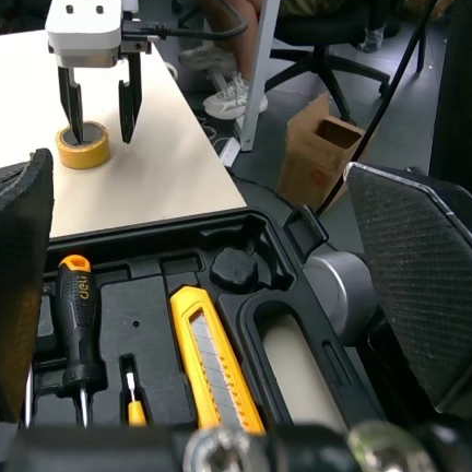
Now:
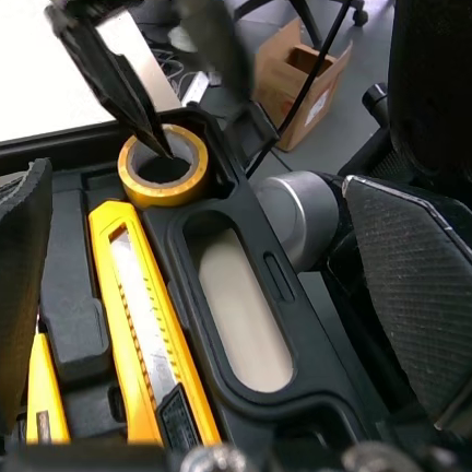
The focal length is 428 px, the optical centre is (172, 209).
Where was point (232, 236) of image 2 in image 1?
[292, 322]
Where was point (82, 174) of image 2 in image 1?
[160, 259]
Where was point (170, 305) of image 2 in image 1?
[245, 382]
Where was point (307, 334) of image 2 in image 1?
[363, 416]
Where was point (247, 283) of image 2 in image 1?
[307, 366]
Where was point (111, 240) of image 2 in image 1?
[191, 322]
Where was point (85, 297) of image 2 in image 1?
[174, 372]
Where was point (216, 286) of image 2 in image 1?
[281, 367]
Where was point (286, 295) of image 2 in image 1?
[343, 379]
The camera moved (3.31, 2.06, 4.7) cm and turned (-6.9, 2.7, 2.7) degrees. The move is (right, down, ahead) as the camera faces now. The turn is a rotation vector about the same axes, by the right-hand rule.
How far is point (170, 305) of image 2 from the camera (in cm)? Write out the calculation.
In image 1: (245, 382)
Lens distortion: small
Corrected for the turn = (245, 382) rotated by (6.9, -2.7, -2.7) degrees = (228, 321)
Parallax in x = 228 − 170 = 58 px
Pixels from centre = 228 − 172 = 56 px
Depth = (focal length × move right − pixels from centre × move ahead) ÷ parallax = (428 × 3.31 − 56 × 4.7) ÷ 58 = (1416.68 − 263.2) ÷ 58 = 1153.48 ÷ 58 = 19.9 cm
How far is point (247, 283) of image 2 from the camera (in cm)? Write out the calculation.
In image 1: (307, 366)
Lens distortion: small
Corrected for the turn = (307, 366) rotated by (6.9, -2.7, -2.7) degrees = (287, 302)
Parallax in x = 287 − 247 = 40 px
Pixels from centre = 287 − 172 = 115 px
Depth = (focal length × move right − pixels from centre × move ahead) ÷ parallax = (428 × 3.31 − 115 × 4.7) ÷ 40 = (1416.68 − 540.5) ÷ 40 = 876.18 ÷ 40 = 21.9 cm
